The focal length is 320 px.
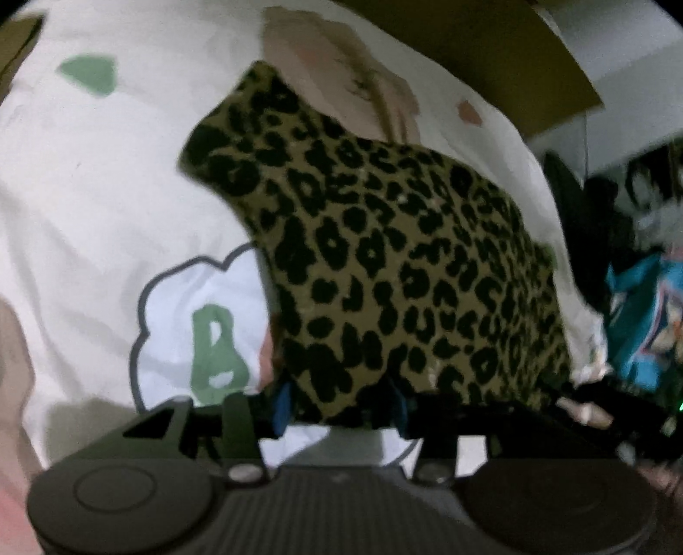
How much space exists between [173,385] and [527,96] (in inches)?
25.20

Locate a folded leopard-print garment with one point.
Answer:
(408, 265)

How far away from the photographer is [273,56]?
0.215 m

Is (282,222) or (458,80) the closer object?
(282,222)

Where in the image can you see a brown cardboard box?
(495, 44)

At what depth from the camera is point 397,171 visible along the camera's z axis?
215 millimetres

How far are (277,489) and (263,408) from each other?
0.040 meters

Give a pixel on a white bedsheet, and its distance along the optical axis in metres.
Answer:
(105, 178), 0.123 metres

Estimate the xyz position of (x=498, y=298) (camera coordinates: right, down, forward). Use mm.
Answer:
(118, 14, 221)

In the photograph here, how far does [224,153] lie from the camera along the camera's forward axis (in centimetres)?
16.0

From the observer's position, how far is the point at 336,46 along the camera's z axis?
0.268 m

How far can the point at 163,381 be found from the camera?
0.118 metres

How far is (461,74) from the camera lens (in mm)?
447

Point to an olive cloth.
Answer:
[14, 48]

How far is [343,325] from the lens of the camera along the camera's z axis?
157 millimetres

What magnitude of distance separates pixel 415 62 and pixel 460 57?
0.125 m

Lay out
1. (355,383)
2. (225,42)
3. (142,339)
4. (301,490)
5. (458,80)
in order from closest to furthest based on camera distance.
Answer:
1. (301,490)
2. (142,339)
3. (355,383)
4. (225,42)
5. (458,80)

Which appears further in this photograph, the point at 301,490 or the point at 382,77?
the point at 382,77

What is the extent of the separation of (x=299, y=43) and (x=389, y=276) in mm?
239

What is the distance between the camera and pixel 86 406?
0.094 meters

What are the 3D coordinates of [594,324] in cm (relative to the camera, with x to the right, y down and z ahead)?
(43.7, 7.1, 42.4)
